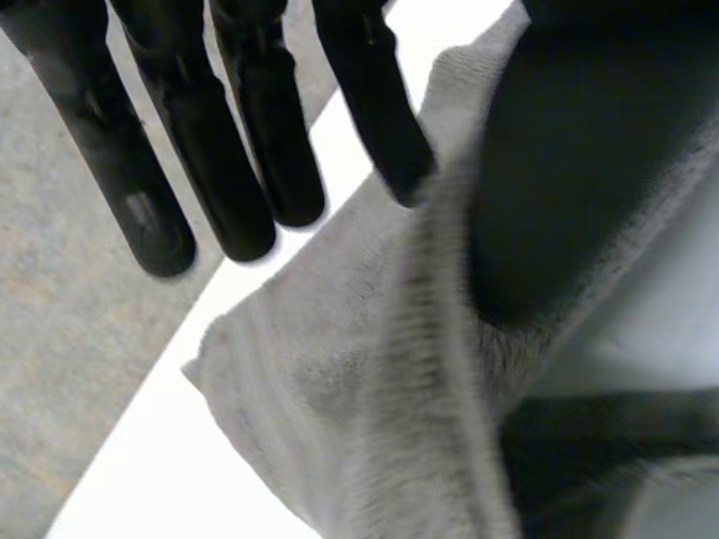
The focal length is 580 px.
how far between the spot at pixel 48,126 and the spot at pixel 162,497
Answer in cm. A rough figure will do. 38 cm
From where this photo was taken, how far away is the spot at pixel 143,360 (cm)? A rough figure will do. 63 cm
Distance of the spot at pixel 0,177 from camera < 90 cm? yep
